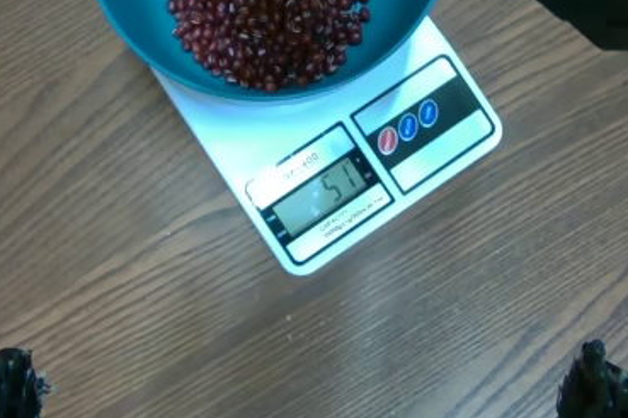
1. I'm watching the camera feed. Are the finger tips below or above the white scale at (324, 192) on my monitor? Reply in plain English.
The finger tips appear below the white scale at (324, 192) in the camera image.
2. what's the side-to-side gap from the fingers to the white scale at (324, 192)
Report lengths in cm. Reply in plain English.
To line the gripper up with the white scale at (324, 192), it needs to move 0.9 cm right.
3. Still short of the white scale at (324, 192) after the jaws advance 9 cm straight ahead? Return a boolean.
True
